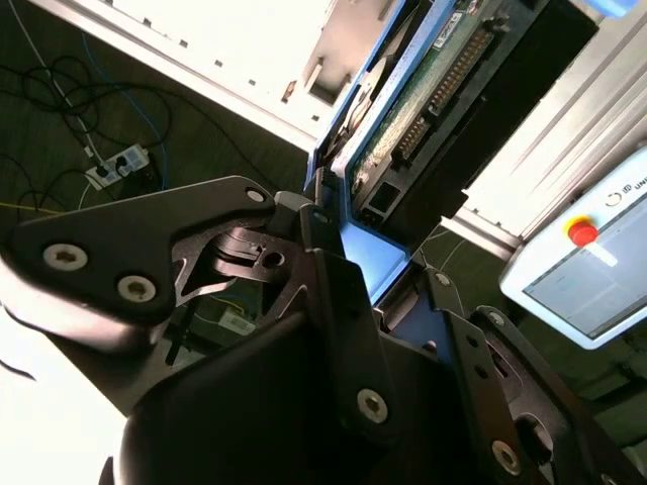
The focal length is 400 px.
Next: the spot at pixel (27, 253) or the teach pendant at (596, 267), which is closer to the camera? It's the spot at pixel (27, 253).
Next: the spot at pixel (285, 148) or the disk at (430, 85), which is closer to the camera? It's the disk at (430, 85).
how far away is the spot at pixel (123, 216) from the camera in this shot About 8.2cm.
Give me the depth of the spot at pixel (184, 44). That's 42.0cm.
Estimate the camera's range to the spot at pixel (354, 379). I'd estimate 7.0cm.
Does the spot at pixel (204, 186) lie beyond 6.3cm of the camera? yes
